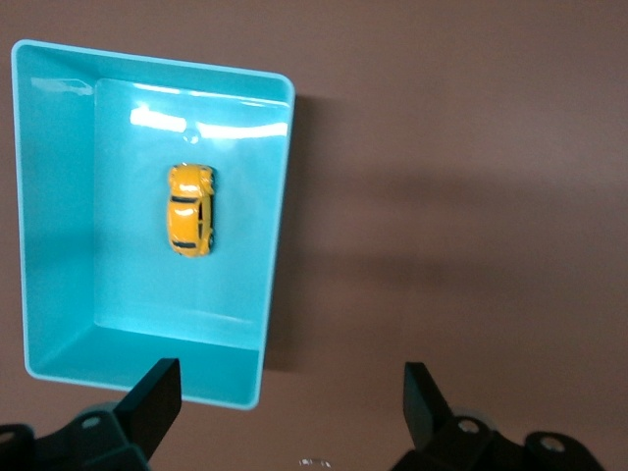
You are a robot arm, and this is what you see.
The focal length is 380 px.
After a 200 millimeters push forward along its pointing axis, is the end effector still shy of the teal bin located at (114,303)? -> yes
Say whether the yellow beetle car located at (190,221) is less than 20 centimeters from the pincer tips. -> no
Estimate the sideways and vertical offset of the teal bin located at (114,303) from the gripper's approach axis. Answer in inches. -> left: 9.6 inches and down: 1.8 inches
